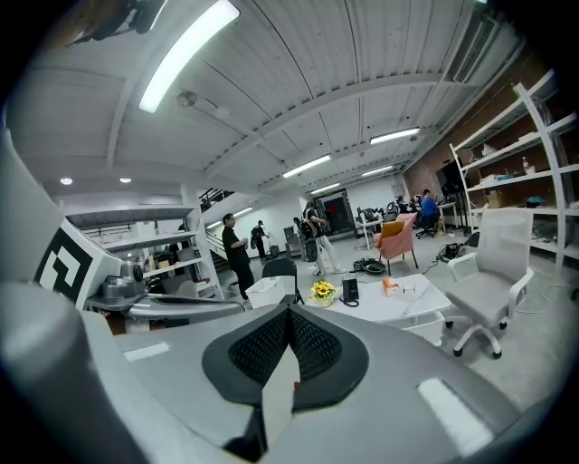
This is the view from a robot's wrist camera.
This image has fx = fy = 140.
**Determine whether pixel (403,284) is located at a distance greater than 6 ft from the camera. Reply YES or NO.**
NO

**Determine whether pixel (358,250) is located at a distance greater than 5.7 ft from the camera. Reply YES or NO.**
YES

**Determine whether pixel (211,121) is located at a distance greater than 8.5 ft from the camera. Reply YES or NO.**
NO

**Determine whether pixel (223,265) is located at a distance greater than 9 ft from the camera. Reply YES or NO.**
YES

**Determine whether pixel (300,272) is located at a distance greater than 8 ft from the camera. Reply YES or NO.**
YES

**Determine whether pixel (223,182) is located at a distance greater than 30 ft from the camera. Reply YES or NO.**
NO

**What's the range from the camera to pixel (194,238)?**
6.9 ft

